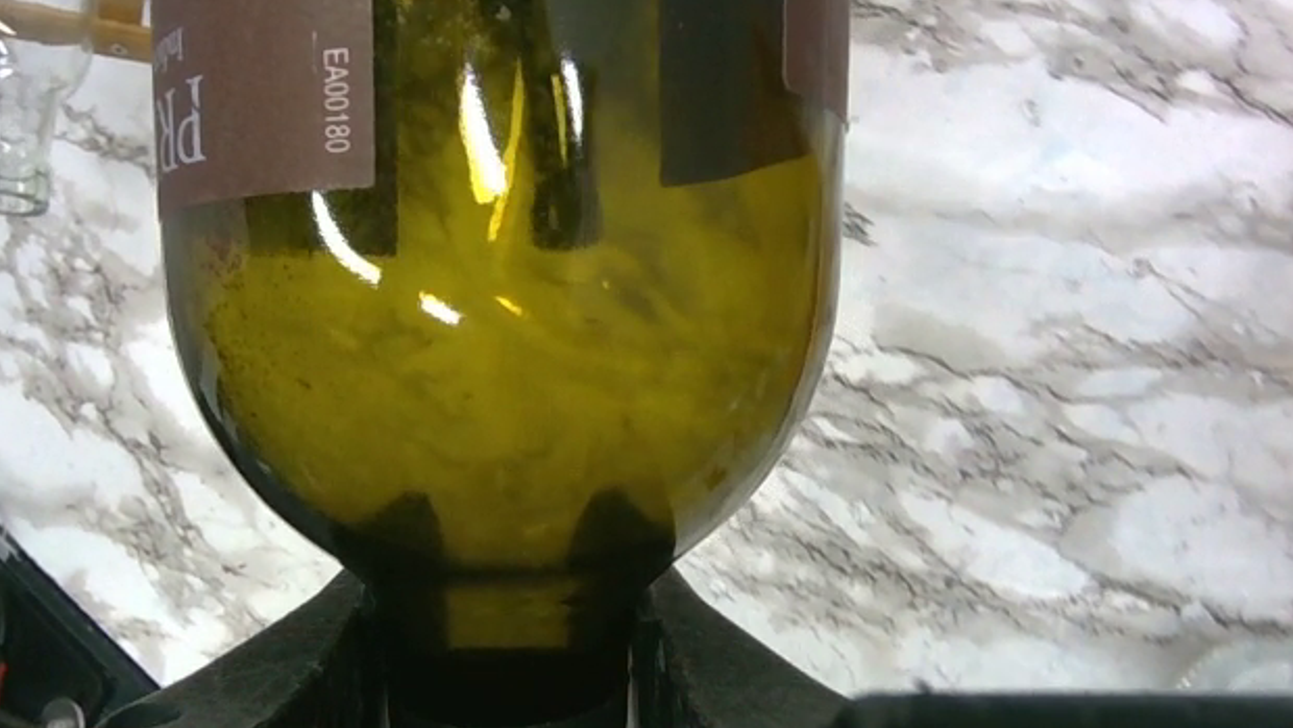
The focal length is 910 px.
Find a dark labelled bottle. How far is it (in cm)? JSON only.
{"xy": [497, 159], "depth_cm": 7.8}
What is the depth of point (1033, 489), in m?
0.358
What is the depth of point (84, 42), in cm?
40.9
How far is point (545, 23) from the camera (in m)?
0.076
